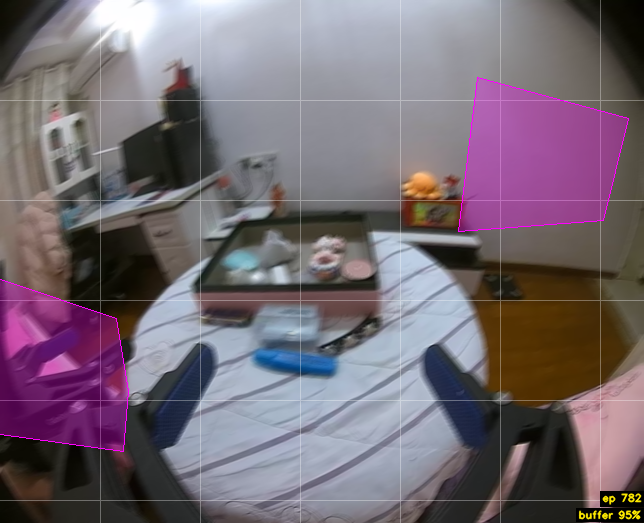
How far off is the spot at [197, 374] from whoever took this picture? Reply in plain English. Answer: Its depth is about 8.9 centimeters.
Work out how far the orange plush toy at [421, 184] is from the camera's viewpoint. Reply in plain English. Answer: Approximately 111.3 centimeters.
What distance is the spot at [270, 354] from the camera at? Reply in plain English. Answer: Roughly 29.1 centimeters from the viewpoint.
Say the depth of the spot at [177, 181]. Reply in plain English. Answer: Roughly 116.5 centimeters from the viewpoint.
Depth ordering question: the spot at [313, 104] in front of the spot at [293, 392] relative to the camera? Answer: no
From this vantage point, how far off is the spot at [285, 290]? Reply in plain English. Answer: 33.6 centimeters or so.
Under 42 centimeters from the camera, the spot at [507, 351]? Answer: no
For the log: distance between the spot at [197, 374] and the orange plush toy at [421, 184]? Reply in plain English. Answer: roughly 127.9 centimeters
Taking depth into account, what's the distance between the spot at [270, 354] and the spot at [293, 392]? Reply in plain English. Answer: Looks like 5.7 centimeters.
